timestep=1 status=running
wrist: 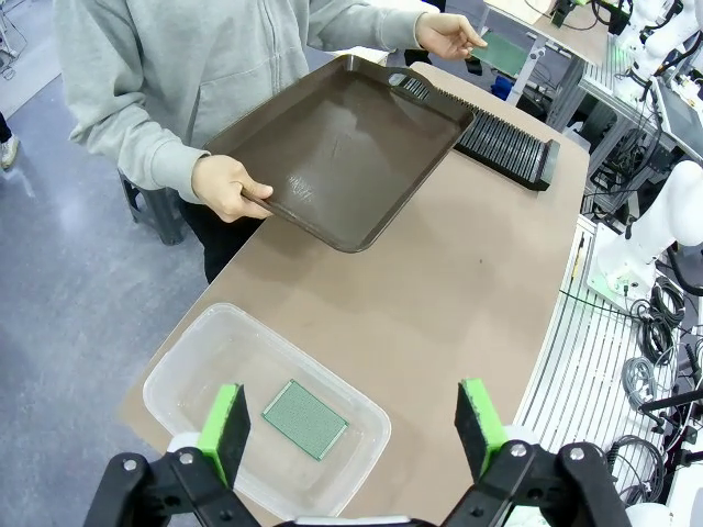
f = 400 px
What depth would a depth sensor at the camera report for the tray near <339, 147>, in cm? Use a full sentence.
The distance between the lens and the tray near <339, 147> is 60.4 cm.

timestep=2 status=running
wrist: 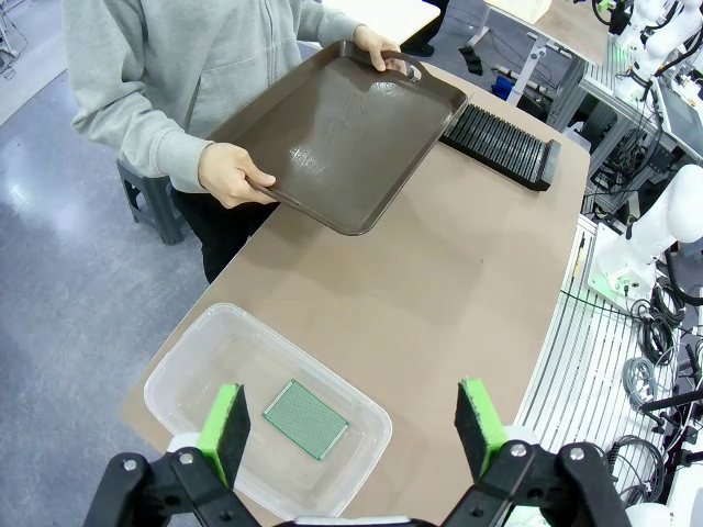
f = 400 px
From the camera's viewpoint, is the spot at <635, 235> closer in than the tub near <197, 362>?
No.

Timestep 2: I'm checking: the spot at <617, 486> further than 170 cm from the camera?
No.

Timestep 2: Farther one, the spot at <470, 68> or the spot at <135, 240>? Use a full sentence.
Seen from the camera, of the spot at <470, 68> and the spot at <135, 240> the further one is the spot at <470, 68>.

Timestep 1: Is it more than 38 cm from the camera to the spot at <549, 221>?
Yes.

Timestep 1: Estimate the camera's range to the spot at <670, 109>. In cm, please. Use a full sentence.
The distance from the camera to the spot at <670, 109> is 147.8 cm.

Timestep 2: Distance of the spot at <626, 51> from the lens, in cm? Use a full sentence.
Measured from the camera, the spot at <626, 51> is 182.3 cm away.

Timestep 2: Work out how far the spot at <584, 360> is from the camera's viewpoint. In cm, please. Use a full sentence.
The camera is separated from the spot at <584, 360> by 84.8 cm.

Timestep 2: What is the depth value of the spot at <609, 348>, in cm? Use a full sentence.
The spot at <609, 348> sits 87.1 cm from the camera.

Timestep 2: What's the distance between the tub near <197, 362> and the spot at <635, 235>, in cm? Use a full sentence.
The spot at <635, 235> lies at a distance from the tub near <197, 362> of about 104.0 cm.

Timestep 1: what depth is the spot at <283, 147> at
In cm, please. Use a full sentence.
The spot at <283, 147> lies at roughly 60.3 cm from the camera.

